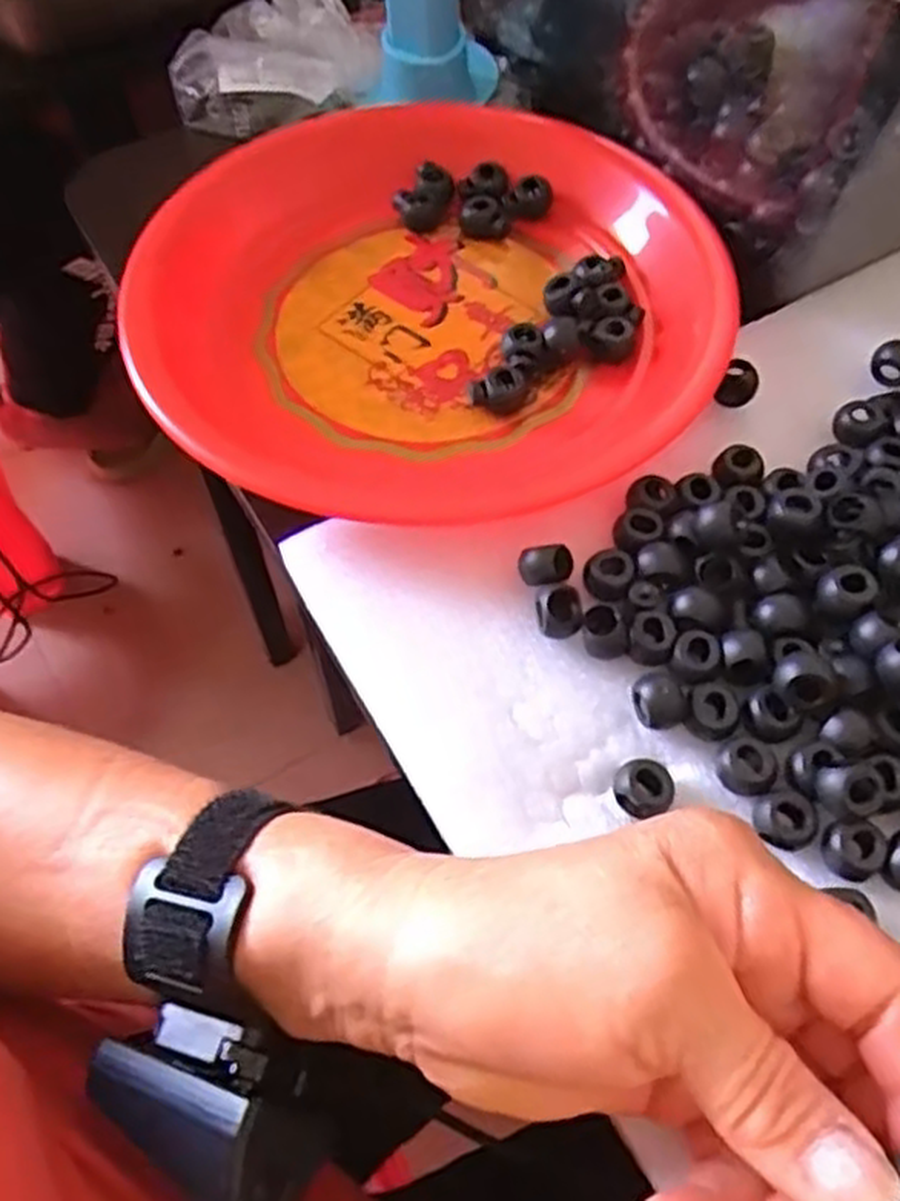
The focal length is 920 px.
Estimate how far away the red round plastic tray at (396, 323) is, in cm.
35.8
